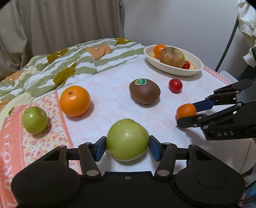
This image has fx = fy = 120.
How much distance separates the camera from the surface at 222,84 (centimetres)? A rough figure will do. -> Roughly 30 centimetres.
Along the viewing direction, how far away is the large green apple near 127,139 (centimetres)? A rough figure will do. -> The camera is 13 centimetres from the large green apple near 127,139.
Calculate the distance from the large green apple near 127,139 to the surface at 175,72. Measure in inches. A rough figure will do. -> About 10 inches.
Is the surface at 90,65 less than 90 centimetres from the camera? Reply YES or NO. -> YES
